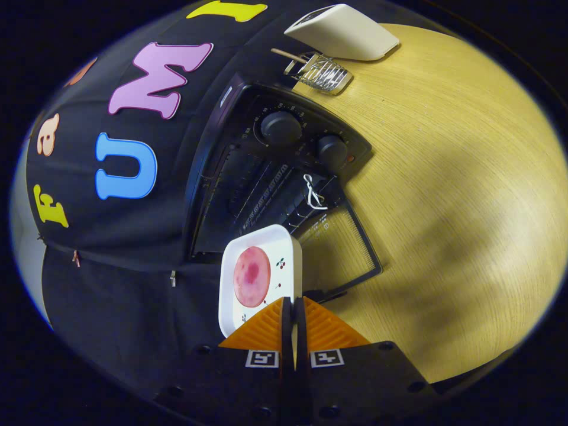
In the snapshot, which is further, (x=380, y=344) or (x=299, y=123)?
(x=299, y=123)

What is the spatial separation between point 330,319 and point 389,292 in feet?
0.483

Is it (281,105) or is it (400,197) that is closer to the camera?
(281,105)

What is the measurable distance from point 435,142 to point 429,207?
0.094m

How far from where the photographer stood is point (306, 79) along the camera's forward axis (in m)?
0.322

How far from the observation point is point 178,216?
83.0 centimetres

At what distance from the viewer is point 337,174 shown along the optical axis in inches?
9.61

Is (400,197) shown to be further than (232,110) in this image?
Yes

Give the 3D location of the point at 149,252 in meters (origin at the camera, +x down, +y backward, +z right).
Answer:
(0.241, -0.880, -0.758)

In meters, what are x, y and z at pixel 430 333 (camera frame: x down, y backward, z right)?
(0.164, -0.132, 0.172)

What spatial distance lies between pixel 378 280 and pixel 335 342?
172 millimetres

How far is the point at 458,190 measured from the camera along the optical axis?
0.144m

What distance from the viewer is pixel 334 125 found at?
0.573 feet

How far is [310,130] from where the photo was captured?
176 millimetres

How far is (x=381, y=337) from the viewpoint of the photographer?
18.6 cm

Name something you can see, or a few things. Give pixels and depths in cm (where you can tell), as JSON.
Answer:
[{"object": "wire rack", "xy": [267, 194]}, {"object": "wooden table", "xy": [455, 194], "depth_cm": 14.7}, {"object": "small wire holder", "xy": [323, 72]}, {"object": "black toaster oven", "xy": [278, 171]}, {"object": "white plate", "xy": [261, 278]}]

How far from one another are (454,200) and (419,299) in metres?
0.135

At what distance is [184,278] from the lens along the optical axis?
3.088 feet
